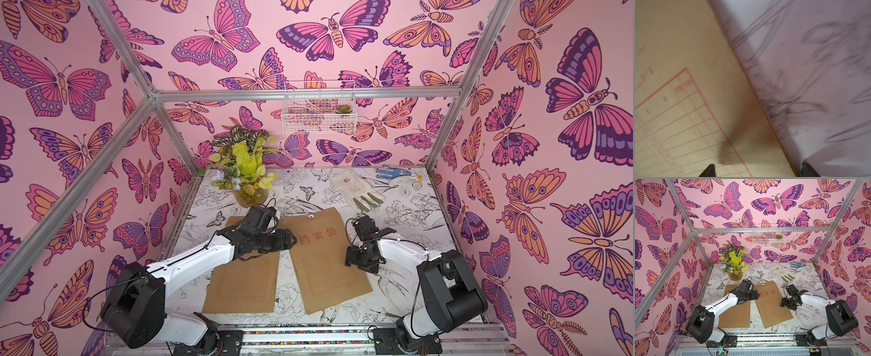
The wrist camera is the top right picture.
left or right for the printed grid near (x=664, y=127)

Left, I think.

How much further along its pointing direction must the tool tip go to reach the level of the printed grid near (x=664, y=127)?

That'd be 2.4 centimeters.

